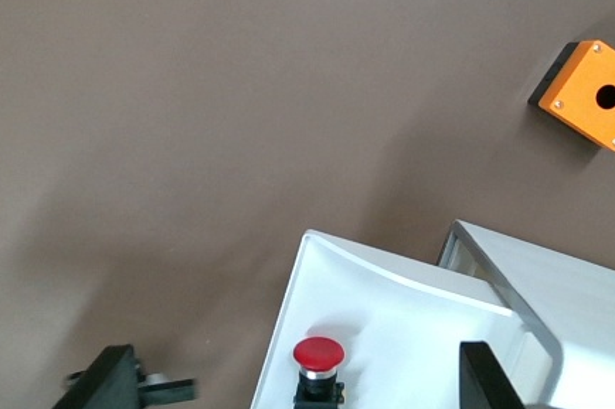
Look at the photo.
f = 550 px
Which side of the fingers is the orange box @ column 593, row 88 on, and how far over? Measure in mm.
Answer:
243 millimeters to the right
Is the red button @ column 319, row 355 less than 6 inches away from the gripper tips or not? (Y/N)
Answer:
N
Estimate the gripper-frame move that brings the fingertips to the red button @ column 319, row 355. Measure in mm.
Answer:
3 millimeters to the right / 119 millimeters down / 233 millimeters forward
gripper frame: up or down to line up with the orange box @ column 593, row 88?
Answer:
up
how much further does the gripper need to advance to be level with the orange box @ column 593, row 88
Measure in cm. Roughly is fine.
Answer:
33 centimeters
